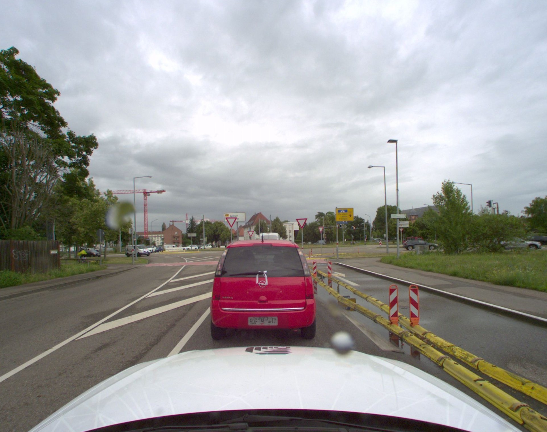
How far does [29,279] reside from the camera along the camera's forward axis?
493 inches

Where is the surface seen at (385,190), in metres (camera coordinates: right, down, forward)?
(12.26, -2.67, 31.01)

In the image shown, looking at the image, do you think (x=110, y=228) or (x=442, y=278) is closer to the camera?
(x=442, y=278)

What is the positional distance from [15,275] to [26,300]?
4883mm

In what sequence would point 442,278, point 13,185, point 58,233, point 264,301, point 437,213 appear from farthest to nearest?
point 437,213 > point 58,233 > point 13,185 > point 442,278 > point 264,301

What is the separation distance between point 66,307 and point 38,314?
2.66ft

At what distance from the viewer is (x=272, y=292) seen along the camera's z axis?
3911 millimetres

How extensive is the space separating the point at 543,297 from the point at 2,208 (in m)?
23.0

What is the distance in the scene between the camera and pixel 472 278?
9.82 metres

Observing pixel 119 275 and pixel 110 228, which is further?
pixel 110 228

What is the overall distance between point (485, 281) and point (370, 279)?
3773 millimetres

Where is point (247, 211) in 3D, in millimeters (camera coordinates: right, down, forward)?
(-2342, -320, 23882)

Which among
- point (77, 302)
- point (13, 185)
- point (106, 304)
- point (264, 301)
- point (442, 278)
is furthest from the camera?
point (13, 185)

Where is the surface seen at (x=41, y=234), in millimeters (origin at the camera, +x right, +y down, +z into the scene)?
(-13031, 1045, 14899)

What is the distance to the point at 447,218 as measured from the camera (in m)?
21.9

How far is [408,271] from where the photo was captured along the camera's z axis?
12.7 m

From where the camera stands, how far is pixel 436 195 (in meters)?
23.9

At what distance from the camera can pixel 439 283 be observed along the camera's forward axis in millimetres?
8965

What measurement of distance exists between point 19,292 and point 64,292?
4.82 ft

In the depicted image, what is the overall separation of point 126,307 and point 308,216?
1404cm

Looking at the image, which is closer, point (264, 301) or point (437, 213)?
point (264, 301)

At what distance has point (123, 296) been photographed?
8.36 metres

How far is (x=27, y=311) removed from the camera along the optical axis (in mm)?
6838
